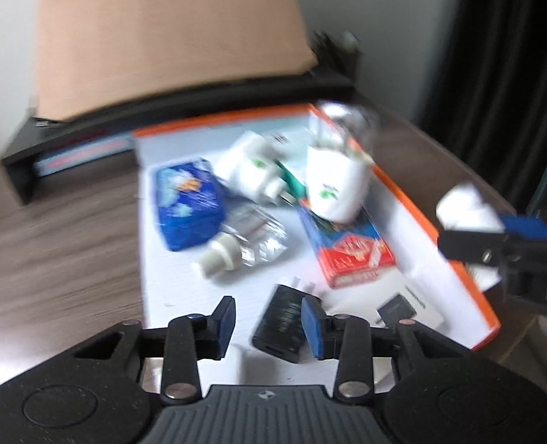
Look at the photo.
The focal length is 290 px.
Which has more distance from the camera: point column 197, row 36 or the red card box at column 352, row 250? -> point column 197, row 36
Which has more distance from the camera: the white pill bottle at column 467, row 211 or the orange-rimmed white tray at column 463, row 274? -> the orange-rimmed white tray
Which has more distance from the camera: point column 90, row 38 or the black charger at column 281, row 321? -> point column 90, row 38
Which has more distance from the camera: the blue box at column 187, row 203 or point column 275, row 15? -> point column 275, row 15
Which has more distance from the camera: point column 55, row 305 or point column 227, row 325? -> point column 55, row 305
